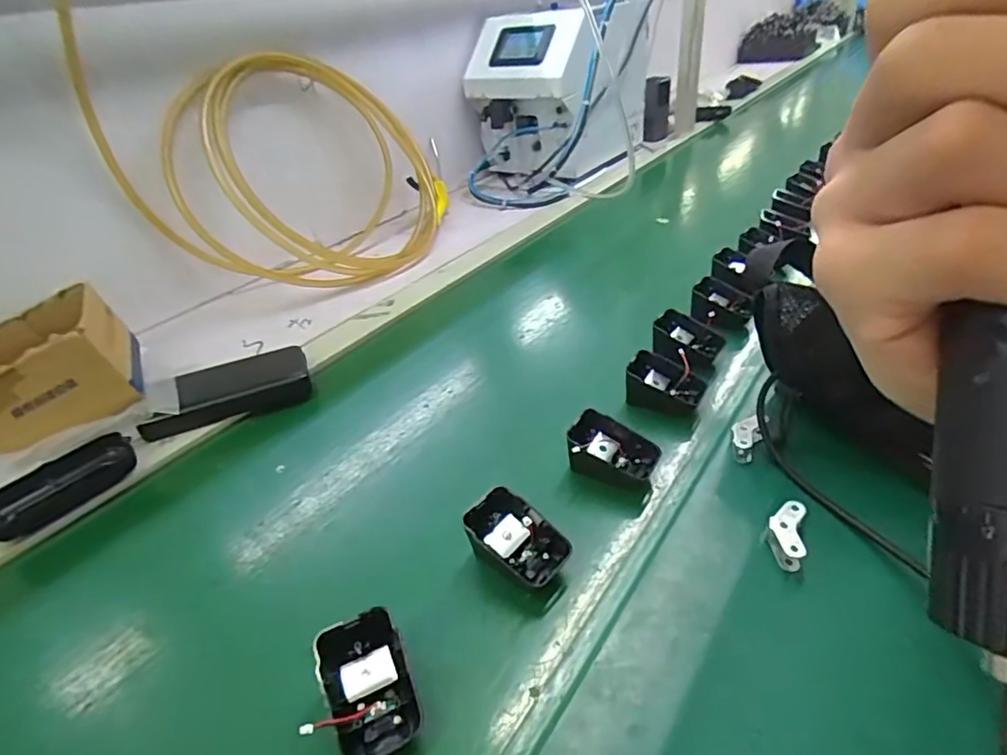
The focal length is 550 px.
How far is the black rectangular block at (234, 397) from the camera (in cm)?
55.3
